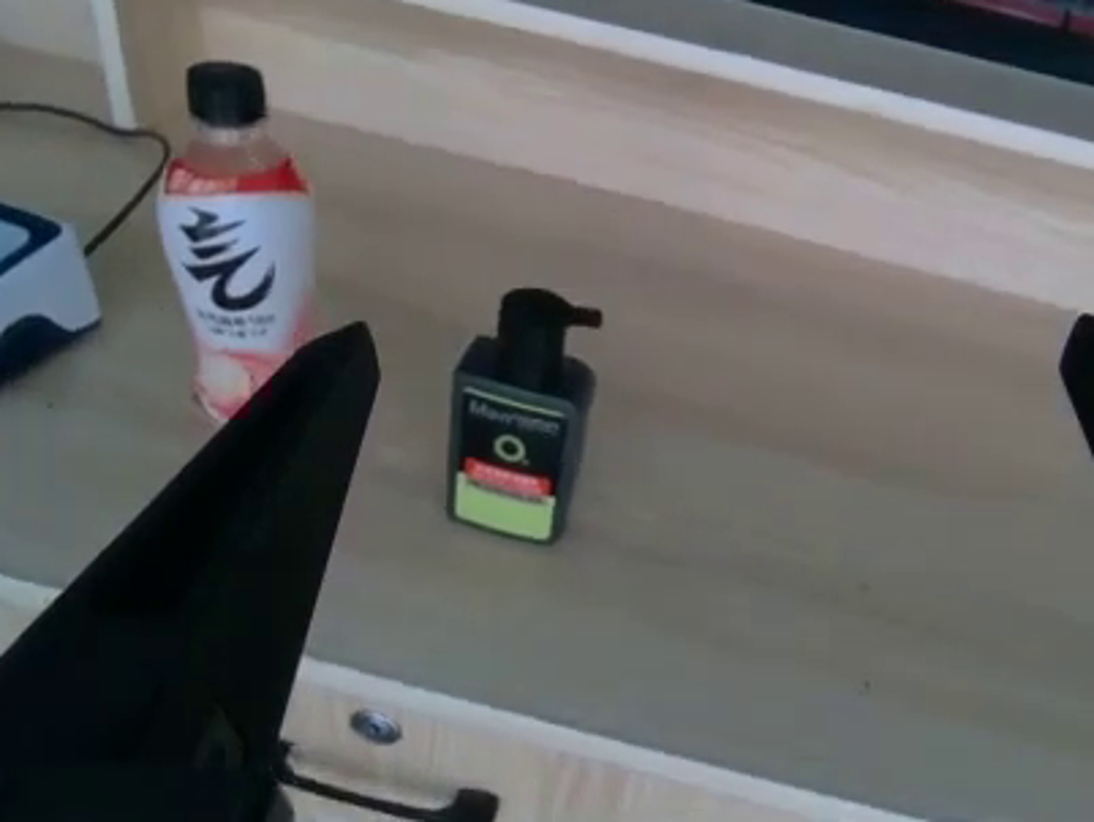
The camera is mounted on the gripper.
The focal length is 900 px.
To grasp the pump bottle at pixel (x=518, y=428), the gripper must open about 2.5 inches.
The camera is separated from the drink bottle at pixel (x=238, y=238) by 14.6 inches.
